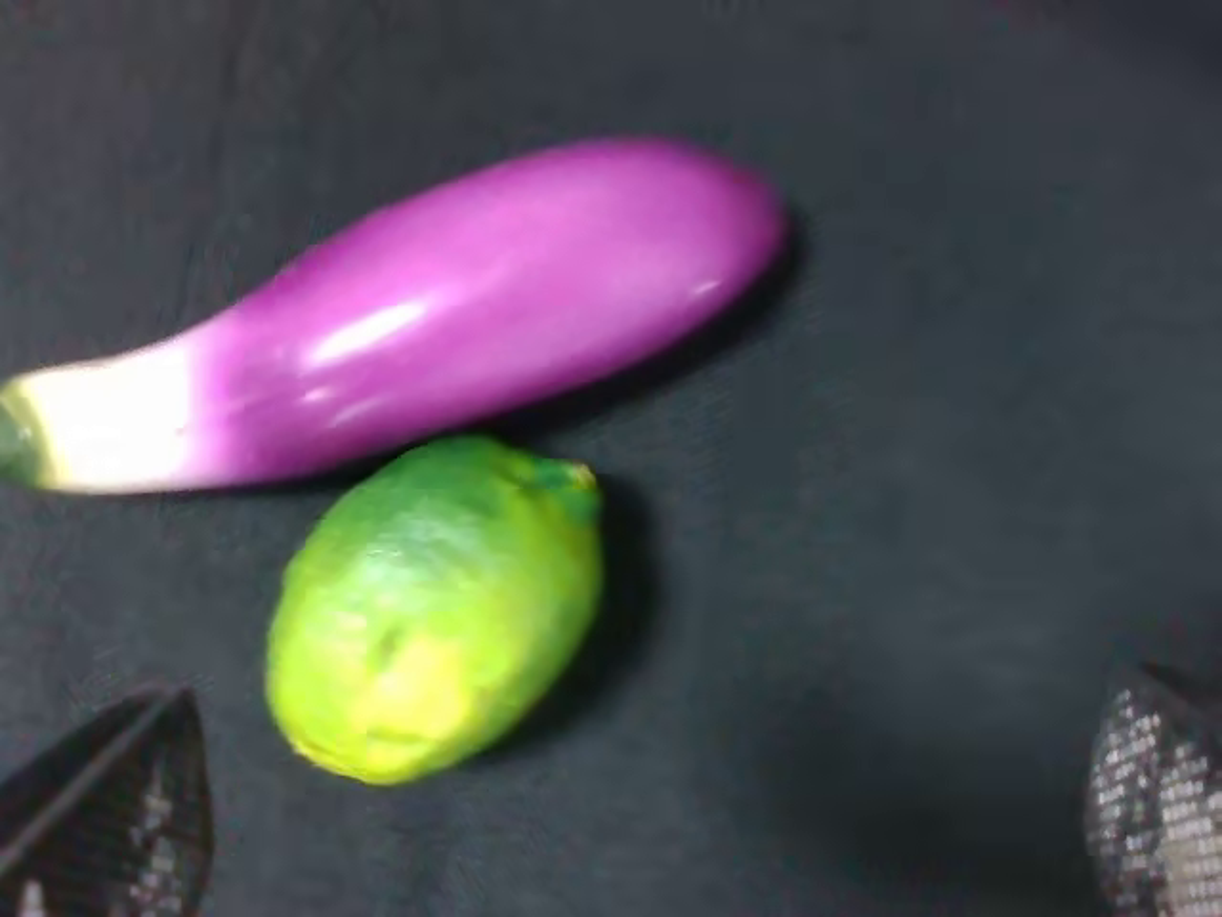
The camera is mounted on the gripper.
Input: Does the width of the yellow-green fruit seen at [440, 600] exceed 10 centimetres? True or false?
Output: false
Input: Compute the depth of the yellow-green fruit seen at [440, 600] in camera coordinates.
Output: 0.236 metres
